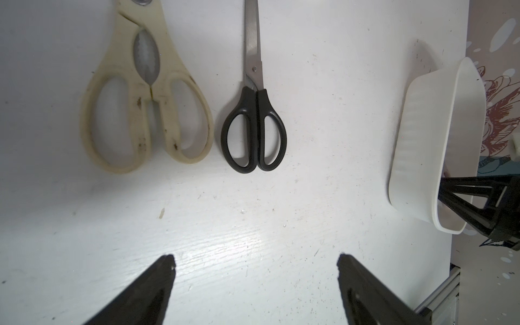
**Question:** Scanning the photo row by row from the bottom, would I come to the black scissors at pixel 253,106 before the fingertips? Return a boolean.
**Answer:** False.

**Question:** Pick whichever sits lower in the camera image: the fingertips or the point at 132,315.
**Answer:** The point at 132,315 is lower in the camera image.

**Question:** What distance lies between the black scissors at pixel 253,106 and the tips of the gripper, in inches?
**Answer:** I estimate 4.7 in.

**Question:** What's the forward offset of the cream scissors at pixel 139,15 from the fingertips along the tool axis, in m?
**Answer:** It's 0.085 m.

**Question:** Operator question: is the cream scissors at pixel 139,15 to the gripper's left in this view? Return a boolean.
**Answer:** True

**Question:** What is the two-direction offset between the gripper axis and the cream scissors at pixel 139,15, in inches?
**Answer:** To center the cream scissors at pixel 139,15 on the tool axis, the gripper moves 3.1 in to the left and 4.5 in up.

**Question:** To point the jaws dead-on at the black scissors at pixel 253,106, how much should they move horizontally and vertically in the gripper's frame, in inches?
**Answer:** You'd move 0.1 in to the left and 2.1 in up.

